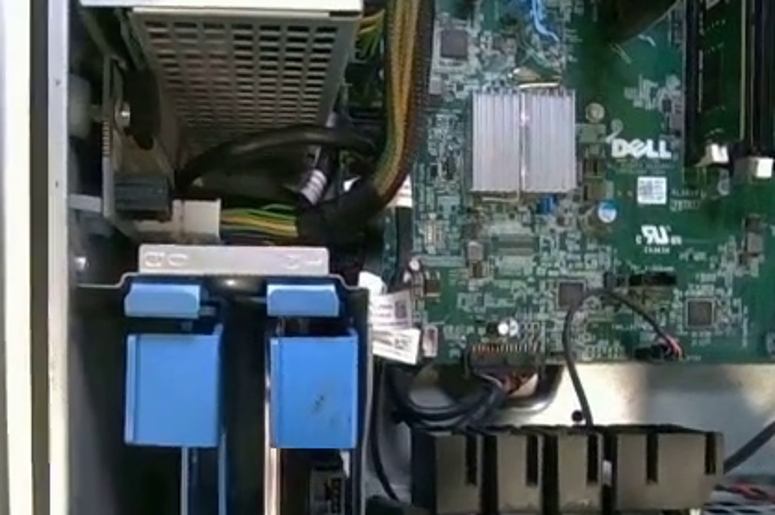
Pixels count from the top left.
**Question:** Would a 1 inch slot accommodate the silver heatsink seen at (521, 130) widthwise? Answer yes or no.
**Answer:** no

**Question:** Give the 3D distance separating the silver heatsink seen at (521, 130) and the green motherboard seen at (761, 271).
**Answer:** About 4.9 inches.

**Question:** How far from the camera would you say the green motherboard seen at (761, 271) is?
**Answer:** The depth is 12.6 inches.

